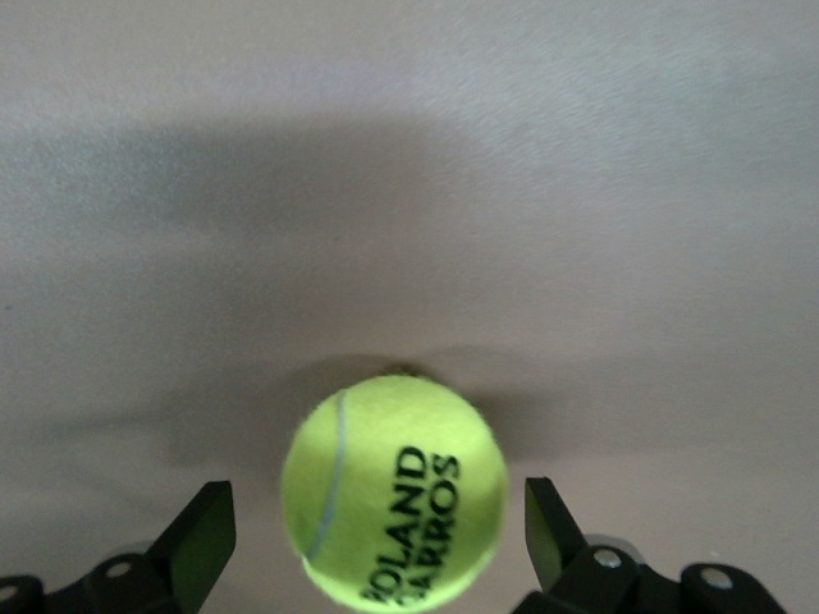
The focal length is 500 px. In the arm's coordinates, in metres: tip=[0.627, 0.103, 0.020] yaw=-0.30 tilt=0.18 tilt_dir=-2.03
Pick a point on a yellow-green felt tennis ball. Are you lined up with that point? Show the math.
Yellow-green felt tennis ball: pixel (393, 490)
Where the gripper would land: (379, 489)
Error right in the picture ≈ 0.007 m
Error up in the picture ≈ 0.025 m
Picture right, in the arm's axes = (cos(yaw), sin(yaw)) = (cos(-0.30), sin(-0.30)) = (0.955, -0.296)
Picture up, in the arm's axes = (-sin(yaw), cos(yaw)) = (0.296, 0.955)
Move = error right · picture right + error up · picture up = 0.007 · (0.955, -0.296) + 0.025 · (0.296, 0.955) = (0.014, 0.022) m
Goal = tip + move = (0.627, 0.103) + (0.014, 0.022) = (0.641, 0.125) m
Distance to move = √(0.014² + 0.022²) = 0.026 m
Lined up (within 0.02 m)? 0.026 ≥ 0.02, so no
